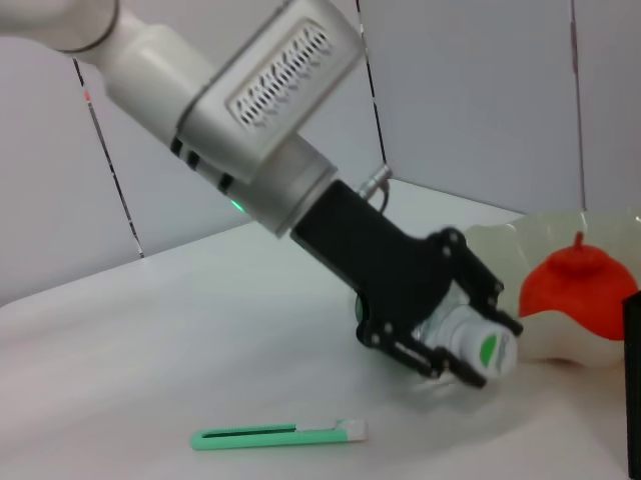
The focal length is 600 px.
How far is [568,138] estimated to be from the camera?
62.4 centimetres

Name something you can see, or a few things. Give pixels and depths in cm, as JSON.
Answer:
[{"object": "white cap", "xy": [494, 351], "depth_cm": 35.5}]

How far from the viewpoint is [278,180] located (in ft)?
1.17

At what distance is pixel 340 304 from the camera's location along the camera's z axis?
603mm

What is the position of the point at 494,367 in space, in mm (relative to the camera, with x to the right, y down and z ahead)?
(97, 74, 356)

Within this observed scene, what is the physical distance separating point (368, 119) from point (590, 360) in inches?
24.60

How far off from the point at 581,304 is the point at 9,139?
69.2 centimetres

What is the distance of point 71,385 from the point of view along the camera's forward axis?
55.9 centimetres

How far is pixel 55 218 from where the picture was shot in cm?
81.5

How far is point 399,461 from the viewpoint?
38.1 centimetres

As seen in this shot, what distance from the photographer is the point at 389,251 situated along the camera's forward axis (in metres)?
0.37

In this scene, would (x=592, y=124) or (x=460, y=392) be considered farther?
(x=592, y=124)

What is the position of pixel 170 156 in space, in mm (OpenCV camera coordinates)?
(-221, -120, 858)

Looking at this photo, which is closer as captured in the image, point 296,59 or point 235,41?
point 296,59

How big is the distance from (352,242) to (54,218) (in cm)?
58.8

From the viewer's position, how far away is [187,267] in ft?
2.59

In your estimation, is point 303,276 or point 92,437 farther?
point 303,276

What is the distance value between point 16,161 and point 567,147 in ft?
2.16
